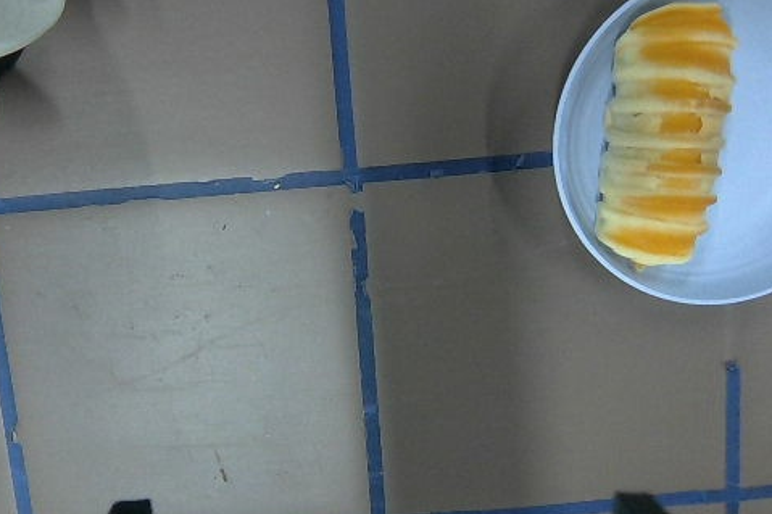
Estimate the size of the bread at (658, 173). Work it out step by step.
Physical span ≈ 15.2 cm
Opposite edges: (644, 266), (684, 3)
Span in pixels = √((684 − 644)² + (266 − 3)²) = 266 px
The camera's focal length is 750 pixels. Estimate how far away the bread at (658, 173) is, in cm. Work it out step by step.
Distance = focal length × physical span ÷ span in pixels = 750 × 15.2 ÷ 266 = 42.9 cm
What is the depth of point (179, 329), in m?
0.492
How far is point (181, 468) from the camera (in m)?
0.509
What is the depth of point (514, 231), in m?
0.481
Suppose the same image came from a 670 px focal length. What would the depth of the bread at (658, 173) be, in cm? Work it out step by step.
Distance = focal length × physical span ÷ span in pixels = 670 × 15.2 ÷ 266 = 38.3 cm
